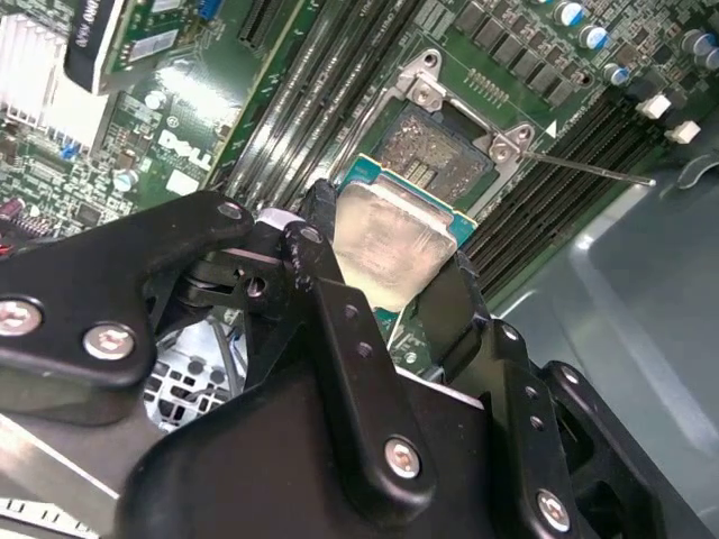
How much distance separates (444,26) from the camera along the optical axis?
18.2cm

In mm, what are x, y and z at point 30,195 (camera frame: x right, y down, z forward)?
(-170, -37, 229)

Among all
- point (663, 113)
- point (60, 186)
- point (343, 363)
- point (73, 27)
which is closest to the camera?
point (343, 363)

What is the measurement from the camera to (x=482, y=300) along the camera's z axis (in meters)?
0.134

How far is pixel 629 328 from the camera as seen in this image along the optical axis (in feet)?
0.613

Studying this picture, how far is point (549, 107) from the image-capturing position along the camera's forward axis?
0.654 ft

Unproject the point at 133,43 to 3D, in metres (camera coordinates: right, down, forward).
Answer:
(-0.067, -0.067, 0.131)

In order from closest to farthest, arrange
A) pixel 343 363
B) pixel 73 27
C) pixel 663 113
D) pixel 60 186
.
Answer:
pixel 343 363, pixel 73 27, pixel 663 113, pixel 60 186

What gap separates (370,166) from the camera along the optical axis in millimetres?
135

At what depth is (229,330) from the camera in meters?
0.268

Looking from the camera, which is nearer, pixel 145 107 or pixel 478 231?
pixel 145 107

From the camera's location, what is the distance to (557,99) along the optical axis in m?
0.193

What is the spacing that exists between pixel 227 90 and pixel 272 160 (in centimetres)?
3.6

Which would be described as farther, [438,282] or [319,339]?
[438,282]

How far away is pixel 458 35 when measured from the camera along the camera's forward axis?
0.183 metres

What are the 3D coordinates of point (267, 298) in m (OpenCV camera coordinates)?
(-0.021, 0.007, 0.107)

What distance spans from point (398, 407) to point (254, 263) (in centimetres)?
5.0

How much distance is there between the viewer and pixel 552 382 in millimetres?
109

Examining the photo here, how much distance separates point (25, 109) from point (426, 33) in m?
0.180

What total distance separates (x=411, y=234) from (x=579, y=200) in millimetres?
125

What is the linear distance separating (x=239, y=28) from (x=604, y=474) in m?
0.197

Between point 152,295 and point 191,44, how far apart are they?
14.5 centimetres

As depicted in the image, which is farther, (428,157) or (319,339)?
(428,157)
